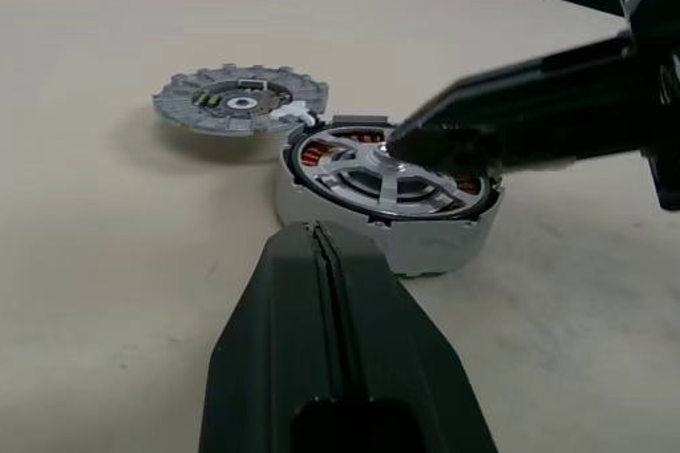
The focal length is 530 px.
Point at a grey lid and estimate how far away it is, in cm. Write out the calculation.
Location: (229, 100)
Endpoints: (153, 99), (326, 99)
Span in the image = 326 - 153 = 173 px
True span: about 8.8 cm
Distance = focal length * true span / span in the image = 530 * 8.8 / 173 = 27.0 cm
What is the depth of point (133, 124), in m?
0.291
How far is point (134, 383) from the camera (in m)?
0.152
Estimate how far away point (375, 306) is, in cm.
7.0
